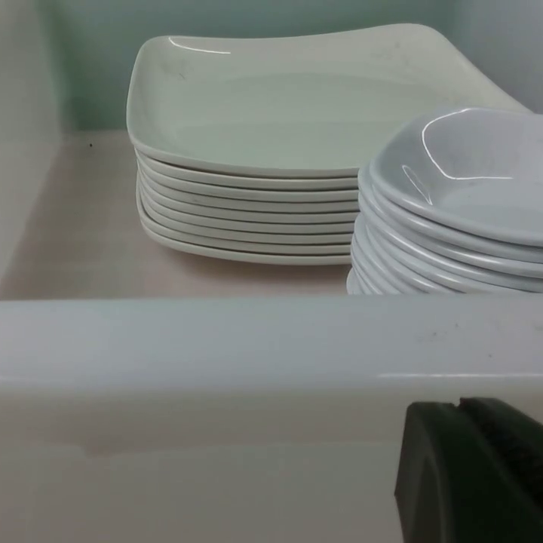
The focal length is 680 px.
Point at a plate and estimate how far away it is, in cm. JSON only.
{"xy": [273, 106], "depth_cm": 50.5}
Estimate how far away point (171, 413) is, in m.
0.134
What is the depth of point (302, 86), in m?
0.529
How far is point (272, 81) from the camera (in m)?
0.534
